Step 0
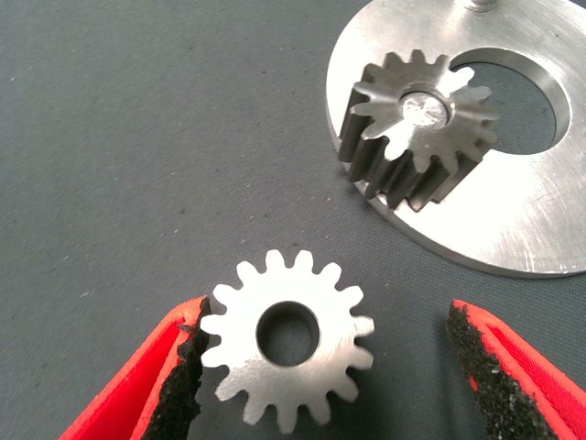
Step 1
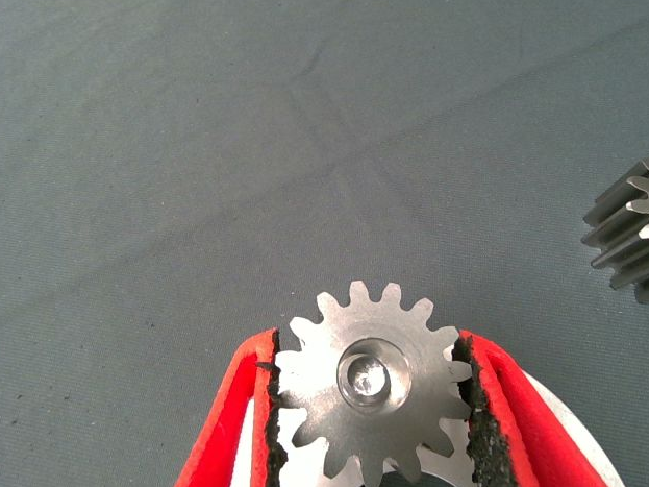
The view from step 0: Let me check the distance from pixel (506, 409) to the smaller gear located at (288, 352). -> 5.8 centimeters
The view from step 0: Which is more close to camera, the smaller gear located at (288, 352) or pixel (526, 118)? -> the smaller gear located at (288, 352)
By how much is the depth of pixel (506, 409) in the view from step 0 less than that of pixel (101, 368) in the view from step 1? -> 8.3 centimeters
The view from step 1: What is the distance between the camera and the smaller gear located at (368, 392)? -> 7.9 centimeters
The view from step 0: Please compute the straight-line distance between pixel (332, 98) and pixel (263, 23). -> 5.3 centimeters
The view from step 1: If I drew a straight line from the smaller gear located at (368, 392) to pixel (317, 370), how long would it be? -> 1.1 centimeters
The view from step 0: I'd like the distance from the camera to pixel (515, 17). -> 15.4 centimeters
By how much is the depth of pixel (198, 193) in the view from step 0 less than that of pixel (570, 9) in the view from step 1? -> 8.4 centimeters
